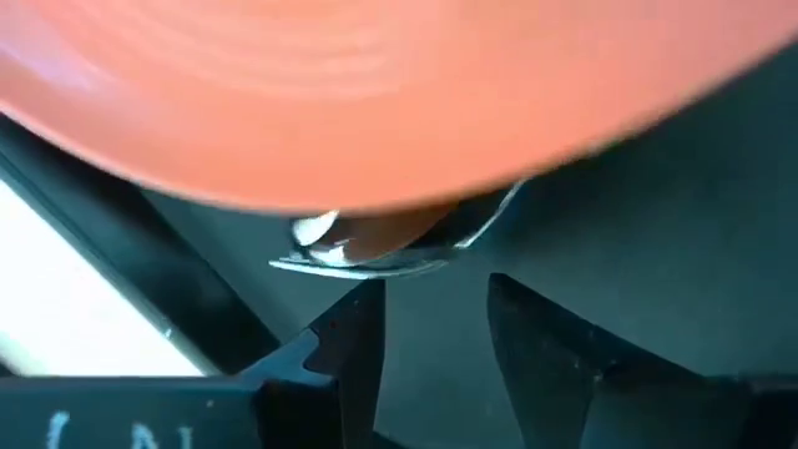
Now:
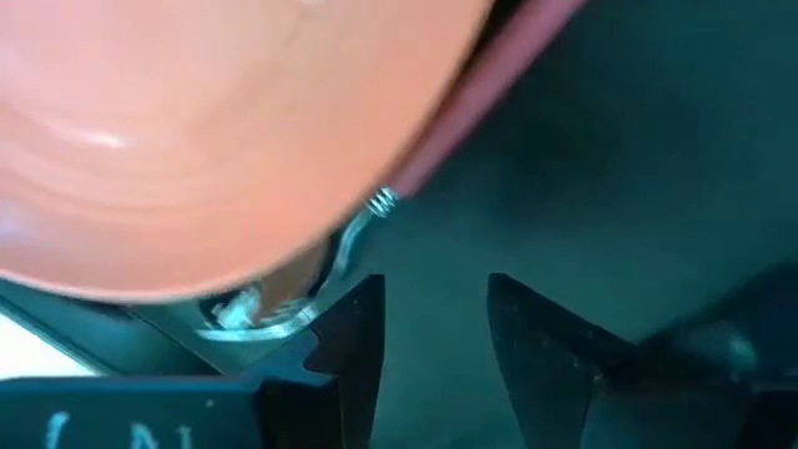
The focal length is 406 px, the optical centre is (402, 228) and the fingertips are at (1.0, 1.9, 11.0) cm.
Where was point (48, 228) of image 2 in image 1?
[130, 88]
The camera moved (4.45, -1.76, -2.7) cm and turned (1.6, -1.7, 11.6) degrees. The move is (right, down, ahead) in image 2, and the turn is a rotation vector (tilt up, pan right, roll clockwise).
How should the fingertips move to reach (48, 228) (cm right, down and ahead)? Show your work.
Match in image 1: (130, 88)
Lens distortion: small
With the camera's turn undone = (130, 88) rotated by (-1.6, 1.7, -11.6) degrees = (128, 158)
Parallax in x = 128 - 48 = 80 px
Pixels from centre = 128 - 402 = -274 px
Depth = (focal length × move right - pixels from centre × move ahead) / parallax = (406 × 4.45 - (-274) × (-2.7)) / 80 = (1806.7 - 739.8) / 80 = 1066.9 / 80 = 13.3 cm
Right of the camera ≈ -11.8 cm
Down from the camera ≈ 0.0 cm
From the fingertips = (right, down, depth) - fingertips = (-11.8, 0.0, 13.3) - (1.0, 1.9, 11.0) = (-12.8, -1.9, 2.3) cm
Would the fingertips close on that exact spot? no
